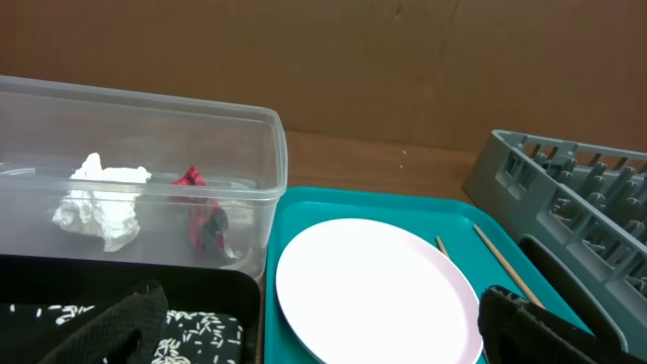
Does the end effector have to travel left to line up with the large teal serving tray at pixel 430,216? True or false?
False
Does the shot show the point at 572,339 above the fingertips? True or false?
False
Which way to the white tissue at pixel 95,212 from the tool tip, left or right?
Left
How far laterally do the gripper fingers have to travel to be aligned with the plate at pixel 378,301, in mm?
Right by 49 mm
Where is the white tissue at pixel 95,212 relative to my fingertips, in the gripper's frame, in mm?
Left by 168 mm, then down by 52 mm, then forward by 133 mm
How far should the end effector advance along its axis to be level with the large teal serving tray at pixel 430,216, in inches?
12.2 in
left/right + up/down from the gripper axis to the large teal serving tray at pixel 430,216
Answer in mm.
Right by 143 mm, then down by 166 mm
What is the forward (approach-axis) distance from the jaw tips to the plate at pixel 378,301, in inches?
5.9 in
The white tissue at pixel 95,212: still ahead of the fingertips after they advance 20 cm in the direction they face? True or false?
False
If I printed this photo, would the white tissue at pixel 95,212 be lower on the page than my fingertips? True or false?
False
